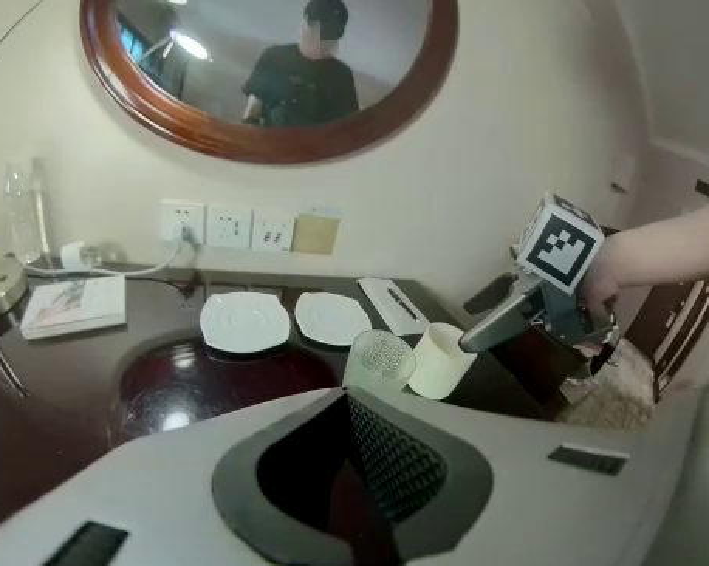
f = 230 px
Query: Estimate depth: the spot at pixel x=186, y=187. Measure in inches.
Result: 14.6
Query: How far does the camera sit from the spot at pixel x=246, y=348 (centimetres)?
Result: 31.1
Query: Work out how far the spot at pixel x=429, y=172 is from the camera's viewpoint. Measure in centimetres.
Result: 56.2
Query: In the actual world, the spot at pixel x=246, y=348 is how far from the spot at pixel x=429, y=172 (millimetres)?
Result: 578
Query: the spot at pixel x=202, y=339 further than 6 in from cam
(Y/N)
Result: Y
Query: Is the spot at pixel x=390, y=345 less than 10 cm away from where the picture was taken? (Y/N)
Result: N
